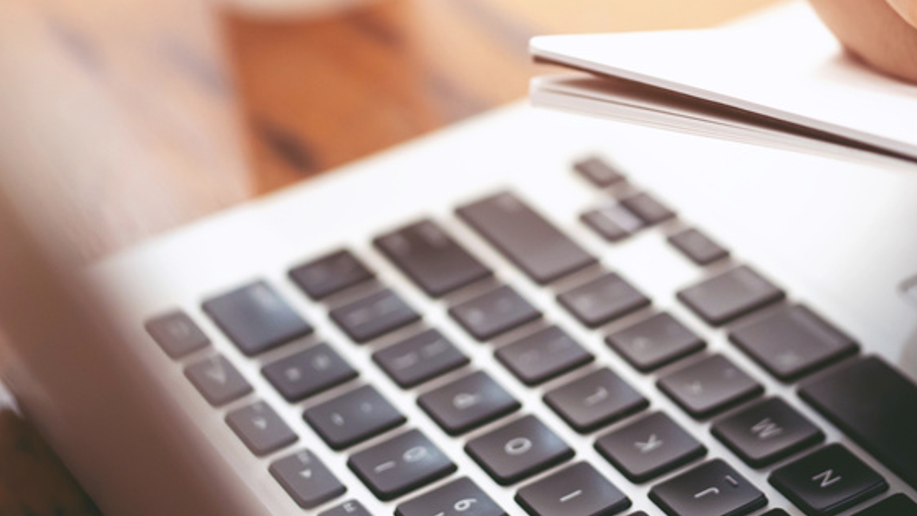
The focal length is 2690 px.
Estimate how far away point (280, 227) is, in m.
0.55
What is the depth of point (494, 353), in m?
0.51
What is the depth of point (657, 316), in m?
0.51
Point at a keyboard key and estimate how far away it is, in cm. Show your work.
Location: (526, 238)
Endpoints: (469, 203), (591, 267)
Size in pixels = sqrt((591 - 469)^2 + (267 - 203)^2) = 138 px
True size ≈ 2.7 cm
Depth = focal length * true size / size in pixels = 2690 * 2.7 / 138 = 52.6 cm
